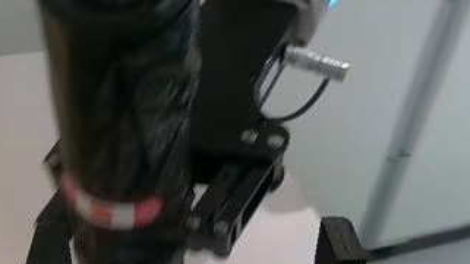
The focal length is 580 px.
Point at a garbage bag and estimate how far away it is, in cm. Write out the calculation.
Location: (122, 116)
Edge pixels: (57, 126), (188, 126)
Apparent size = 188 − 57 = 131 px
True size ≈ 3.4 cm
Depth = focal length × true size / apparent size = 580 × 3.4 / 131 = 15.1 cm
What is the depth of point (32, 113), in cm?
59.6
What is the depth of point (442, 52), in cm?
110.1
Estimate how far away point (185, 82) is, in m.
0.141
